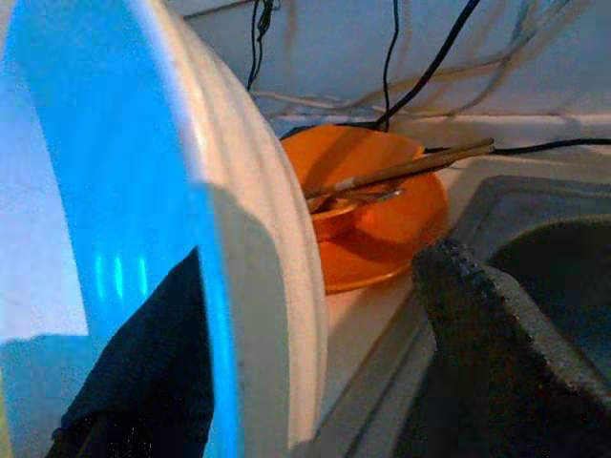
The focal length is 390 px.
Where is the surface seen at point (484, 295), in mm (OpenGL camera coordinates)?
(35, -14, -74)

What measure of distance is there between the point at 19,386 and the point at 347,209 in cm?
21.6

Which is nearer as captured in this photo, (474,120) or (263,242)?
(263,242)

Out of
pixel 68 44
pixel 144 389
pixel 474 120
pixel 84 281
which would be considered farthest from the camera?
pixel 474 120

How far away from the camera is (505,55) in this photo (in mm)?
364

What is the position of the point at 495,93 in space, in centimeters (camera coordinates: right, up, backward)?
(20.0, 13.3, -39.3)

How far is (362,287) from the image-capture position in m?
0.294

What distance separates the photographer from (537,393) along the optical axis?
61mm

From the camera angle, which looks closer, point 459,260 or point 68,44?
point 459,260

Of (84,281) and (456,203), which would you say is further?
(456,203)

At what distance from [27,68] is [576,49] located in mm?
404

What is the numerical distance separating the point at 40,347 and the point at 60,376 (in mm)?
14

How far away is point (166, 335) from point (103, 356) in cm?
1.0

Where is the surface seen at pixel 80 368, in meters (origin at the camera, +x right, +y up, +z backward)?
(-0.092, -0.061, -0.157)

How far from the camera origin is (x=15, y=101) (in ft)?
0.436

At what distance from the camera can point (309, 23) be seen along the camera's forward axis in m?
0.459

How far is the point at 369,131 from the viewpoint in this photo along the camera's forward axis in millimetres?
391

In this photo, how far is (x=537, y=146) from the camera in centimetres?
38.2

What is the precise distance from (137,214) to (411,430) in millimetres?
180

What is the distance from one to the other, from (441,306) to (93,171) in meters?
0.140

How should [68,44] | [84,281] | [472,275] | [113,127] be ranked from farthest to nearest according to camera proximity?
1. [84,281]
2. [113,127]
3. [68,44]
4. [472,275]

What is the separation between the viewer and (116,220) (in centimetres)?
16.2

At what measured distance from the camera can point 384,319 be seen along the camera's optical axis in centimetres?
26.4
